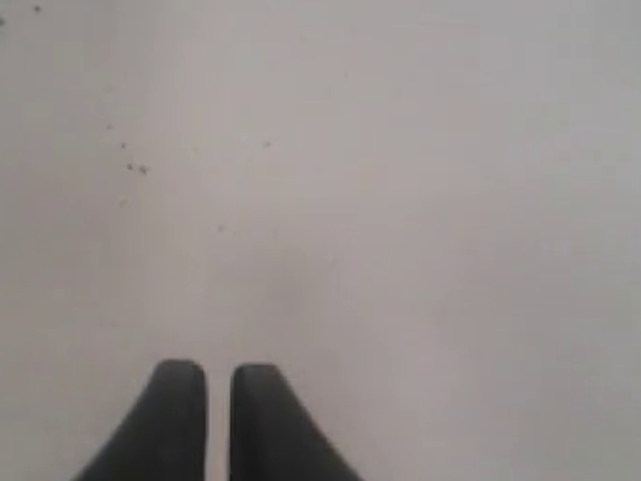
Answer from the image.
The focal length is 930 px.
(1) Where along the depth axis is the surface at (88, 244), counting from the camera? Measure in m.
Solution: roughly 0.614 metres
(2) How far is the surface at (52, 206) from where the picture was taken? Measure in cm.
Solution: roughly 60.3 centimetres
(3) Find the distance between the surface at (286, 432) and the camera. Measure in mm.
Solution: roughly 97 millimetres
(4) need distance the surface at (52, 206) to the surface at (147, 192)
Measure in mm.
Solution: roughly 63 millimetres
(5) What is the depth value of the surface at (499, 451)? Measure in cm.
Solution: roughly 71.4 centimetres
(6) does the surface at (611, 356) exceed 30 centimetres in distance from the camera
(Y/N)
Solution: Y
